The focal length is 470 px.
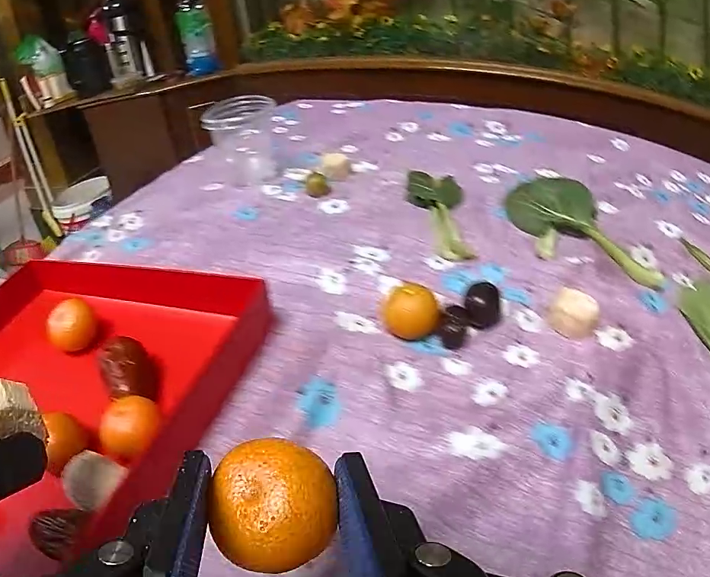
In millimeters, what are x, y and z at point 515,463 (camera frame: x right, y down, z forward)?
(78, 79, 200)

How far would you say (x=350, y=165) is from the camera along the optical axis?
0.503 meters

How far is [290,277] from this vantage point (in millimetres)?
328

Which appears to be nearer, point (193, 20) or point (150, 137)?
point (193, 20)

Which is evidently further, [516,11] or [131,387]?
[516,11]

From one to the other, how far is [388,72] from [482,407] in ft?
4.032

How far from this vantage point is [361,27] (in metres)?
1.258

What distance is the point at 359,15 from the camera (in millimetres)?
1234

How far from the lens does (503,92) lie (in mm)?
1168

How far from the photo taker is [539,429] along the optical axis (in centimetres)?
21.5

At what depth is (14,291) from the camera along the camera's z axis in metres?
0.313

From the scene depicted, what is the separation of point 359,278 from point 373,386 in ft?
0.321

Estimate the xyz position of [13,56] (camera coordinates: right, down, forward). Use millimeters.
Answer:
(-1412, -1097, 1461)

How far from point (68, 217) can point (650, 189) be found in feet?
6.514

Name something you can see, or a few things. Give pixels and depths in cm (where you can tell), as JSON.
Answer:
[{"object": "tray", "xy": [154, 278], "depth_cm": 29.9}, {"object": "pale chunk", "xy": [574, 312], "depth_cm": 26.3}, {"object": "flowered purple tablecloth", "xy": [542, 541], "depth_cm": 16.7}, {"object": "orange", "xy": [273, 504], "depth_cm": 9.5}, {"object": "clear plastic jar", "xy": [241, 137]}]

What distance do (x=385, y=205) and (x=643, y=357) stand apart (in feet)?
0.837

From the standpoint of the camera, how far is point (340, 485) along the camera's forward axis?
0.103 m

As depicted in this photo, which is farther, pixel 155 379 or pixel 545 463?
pixel 155 379
